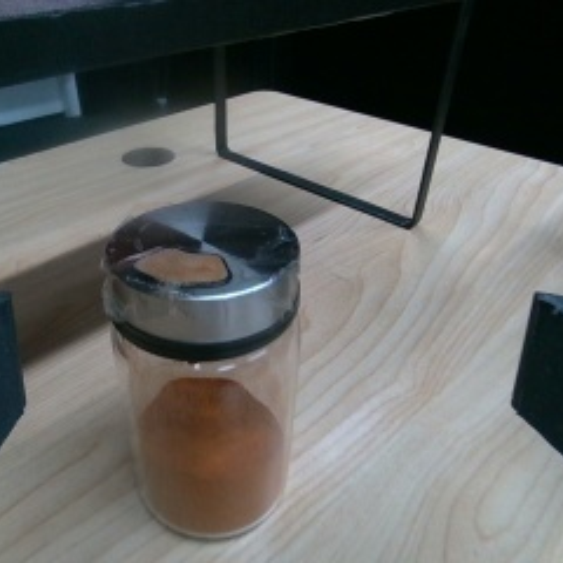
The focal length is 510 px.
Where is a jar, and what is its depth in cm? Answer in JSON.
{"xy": [207, 376], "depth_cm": 11.7}
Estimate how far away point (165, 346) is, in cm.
11.4
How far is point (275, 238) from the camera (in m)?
0.124
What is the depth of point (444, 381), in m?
0.207
